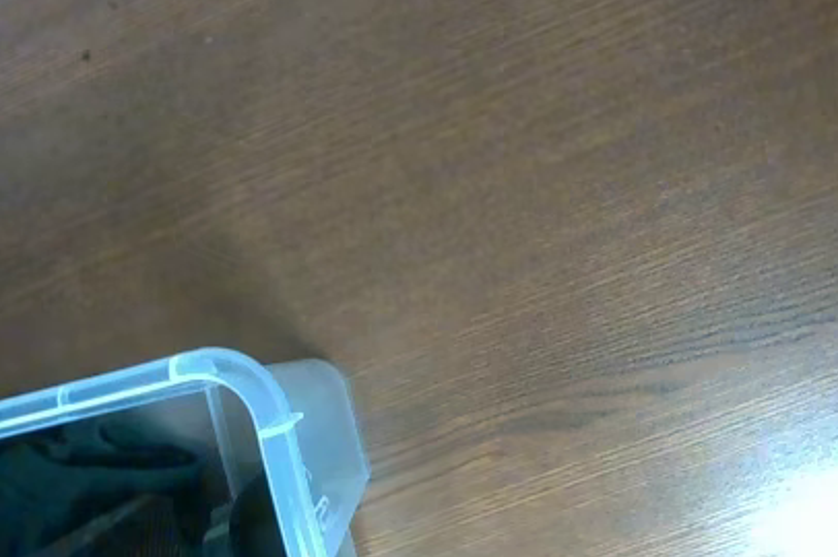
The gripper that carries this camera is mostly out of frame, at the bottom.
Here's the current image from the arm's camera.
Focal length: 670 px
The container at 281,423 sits 15 cm from the gripper's fingertips.
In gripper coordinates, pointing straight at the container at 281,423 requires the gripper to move down.
